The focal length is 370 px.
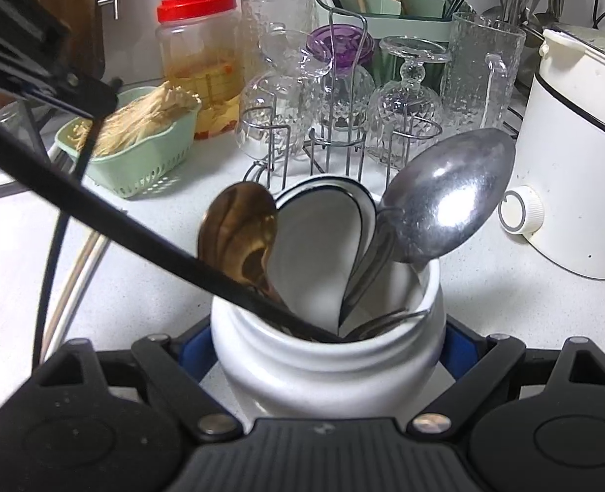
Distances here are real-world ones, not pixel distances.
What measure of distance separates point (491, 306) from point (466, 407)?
0.682 feet

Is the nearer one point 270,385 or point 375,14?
point 270,385

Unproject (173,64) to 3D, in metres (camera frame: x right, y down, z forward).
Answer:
(-0.146, -0.198, 0.350)

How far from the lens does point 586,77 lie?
0.17 meters

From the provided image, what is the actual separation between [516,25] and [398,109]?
0.840 ft

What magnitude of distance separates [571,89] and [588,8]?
44.9 cm

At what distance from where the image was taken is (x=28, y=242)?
0.953 feet

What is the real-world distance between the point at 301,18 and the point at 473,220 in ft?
1.05

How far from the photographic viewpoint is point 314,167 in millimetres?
347

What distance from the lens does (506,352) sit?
3.03 inches

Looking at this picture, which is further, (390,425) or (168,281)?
(168,281)

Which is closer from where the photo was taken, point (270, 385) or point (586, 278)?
point (270, 385)

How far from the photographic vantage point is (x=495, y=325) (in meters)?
0.23

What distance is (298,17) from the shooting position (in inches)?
12.70

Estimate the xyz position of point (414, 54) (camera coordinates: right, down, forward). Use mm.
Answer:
(88, -153, 253)

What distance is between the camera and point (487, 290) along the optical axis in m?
0.25

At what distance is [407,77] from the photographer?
27.0 centimetres

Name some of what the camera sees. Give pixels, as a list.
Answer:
- wire rack (334, 144)
